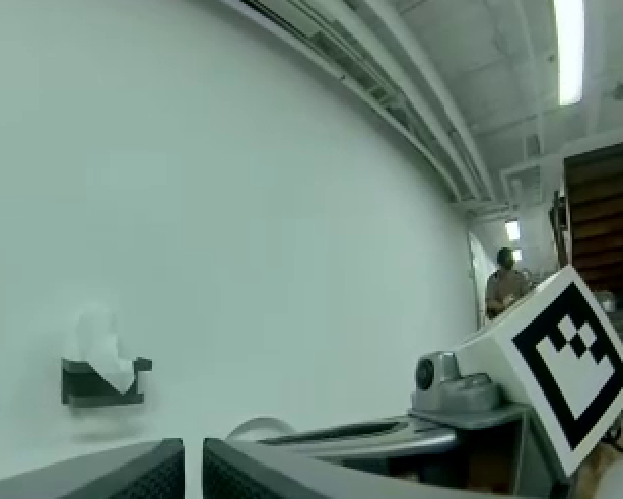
What's the camera's distance to point <90, 431> (mm)? No need to be exact.

around 444mm

What's the camera's distance to the holder at <104, 376> (mm)? No need to be exact.

around 426mm

What's the camera's distance to point <157, 191> (mm)? No need to be exact.

around 713mm

What's the camera's distance to point <205, 185> (mm)? No need to be exact.

around 855mm

What's the camera's distance to point <149, 426> (mm)? No need to be exact.

around 555mm

